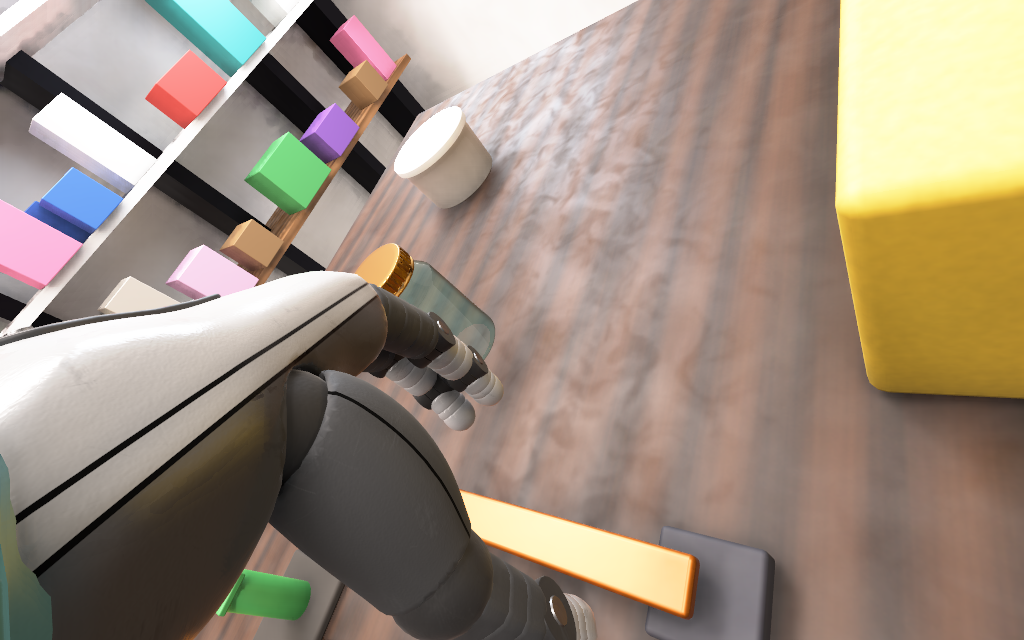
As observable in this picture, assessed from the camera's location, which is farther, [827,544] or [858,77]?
[827,544]

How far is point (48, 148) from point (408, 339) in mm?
2169

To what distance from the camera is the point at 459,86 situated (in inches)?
107.51

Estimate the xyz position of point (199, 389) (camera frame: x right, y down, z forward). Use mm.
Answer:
(-42, 9, 62)

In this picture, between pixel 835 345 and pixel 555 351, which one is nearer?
pixel 835 345

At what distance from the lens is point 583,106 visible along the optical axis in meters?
0.556

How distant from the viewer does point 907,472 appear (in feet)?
0.683

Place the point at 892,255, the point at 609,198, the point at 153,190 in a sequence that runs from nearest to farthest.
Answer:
the point at 892,255 < the point at 609,198 < the point at 153,190

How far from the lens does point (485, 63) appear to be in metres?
2.544

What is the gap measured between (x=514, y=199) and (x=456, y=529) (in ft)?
1.570

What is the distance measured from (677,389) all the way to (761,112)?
25.1 cm

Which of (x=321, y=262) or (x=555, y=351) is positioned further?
(x=321, y=262)

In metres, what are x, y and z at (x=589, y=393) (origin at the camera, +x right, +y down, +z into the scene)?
(0.055, 0.052, 0.331)

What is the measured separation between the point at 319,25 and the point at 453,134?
7.252ft

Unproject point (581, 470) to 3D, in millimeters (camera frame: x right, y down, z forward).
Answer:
(45, 98, 302)

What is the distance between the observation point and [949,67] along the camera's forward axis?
14.5cm

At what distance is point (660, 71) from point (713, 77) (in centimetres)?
7.6

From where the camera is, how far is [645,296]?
34.8cm

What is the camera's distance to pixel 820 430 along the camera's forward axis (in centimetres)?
23.6

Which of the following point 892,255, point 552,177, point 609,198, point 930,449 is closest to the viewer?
point 892,255

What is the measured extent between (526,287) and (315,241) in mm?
2108

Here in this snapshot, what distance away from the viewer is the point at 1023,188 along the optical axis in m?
0.121

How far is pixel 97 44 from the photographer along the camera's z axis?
1.679 metres
